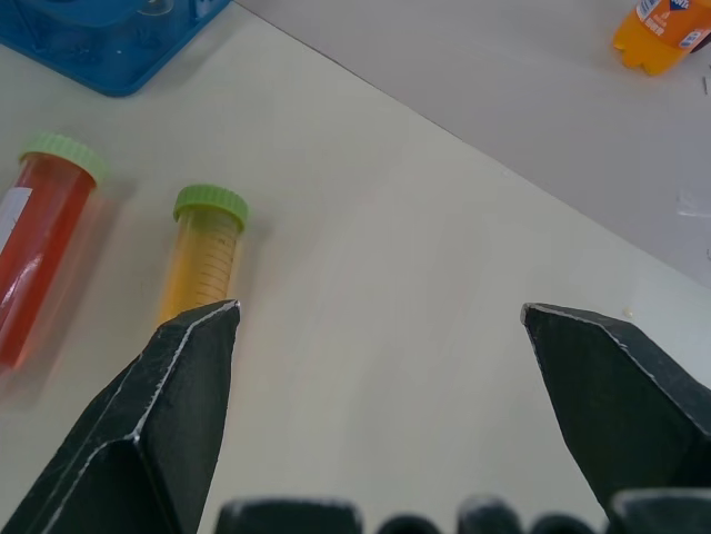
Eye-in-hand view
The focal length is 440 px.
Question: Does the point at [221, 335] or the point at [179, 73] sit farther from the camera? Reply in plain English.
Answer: the point at [179, 73]

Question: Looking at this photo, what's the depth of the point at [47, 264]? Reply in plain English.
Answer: 0.188 metres or so.

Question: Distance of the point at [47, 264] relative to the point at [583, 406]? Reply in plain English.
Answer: Best guess: 0.206 metres.

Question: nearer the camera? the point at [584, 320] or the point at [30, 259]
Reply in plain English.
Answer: That would be the point at [584, 320].

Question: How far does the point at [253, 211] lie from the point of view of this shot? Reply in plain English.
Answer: Depth: 0.244 metres.

